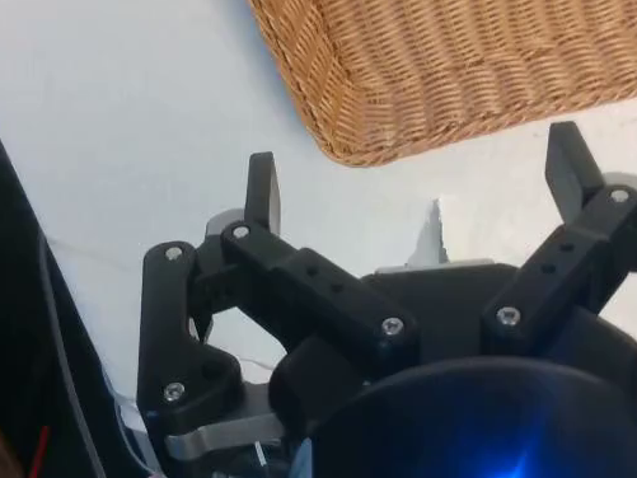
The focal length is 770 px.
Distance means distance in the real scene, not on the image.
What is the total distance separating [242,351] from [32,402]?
0.472m

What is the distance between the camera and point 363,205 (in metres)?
0.707

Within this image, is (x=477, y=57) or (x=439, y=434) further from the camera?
(x=477, y=57)

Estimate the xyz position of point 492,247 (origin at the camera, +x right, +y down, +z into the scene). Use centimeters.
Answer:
(16.6, 0.8, 74.1)

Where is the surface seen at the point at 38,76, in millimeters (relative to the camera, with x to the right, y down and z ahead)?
(-222, -129, 617)

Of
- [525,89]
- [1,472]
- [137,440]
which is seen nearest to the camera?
[525,89]

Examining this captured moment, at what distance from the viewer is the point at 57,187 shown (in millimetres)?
697

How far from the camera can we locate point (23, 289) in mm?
1233

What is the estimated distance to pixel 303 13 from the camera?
21.44 inches

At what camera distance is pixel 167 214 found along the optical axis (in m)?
0.719

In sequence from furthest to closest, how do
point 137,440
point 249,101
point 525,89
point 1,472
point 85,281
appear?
point 1,472
point 137,440
point 85,281
point 249,101
point 525,89

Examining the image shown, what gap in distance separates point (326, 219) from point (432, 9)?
0.230 metres

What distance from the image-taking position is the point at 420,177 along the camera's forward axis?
683mm

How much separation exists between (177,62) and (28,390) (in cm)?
75.0

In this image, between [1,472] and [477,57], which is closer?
[477,57]

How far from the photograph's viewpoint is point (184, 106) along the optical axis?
2.083ft

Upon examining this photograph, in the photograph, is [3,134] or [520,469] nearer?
[520,469]

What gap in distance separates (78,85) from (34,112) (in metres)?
0.049

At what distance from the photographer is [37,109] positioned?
639 millimetres

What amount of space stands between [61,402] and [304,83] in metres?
0.803

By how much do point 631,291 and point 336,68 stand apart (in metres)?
0.398

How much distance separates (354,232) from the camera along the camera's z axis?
0.730 m

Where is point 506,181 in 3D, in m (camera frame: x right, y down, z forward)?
(0.165, -0.051, 0.685)
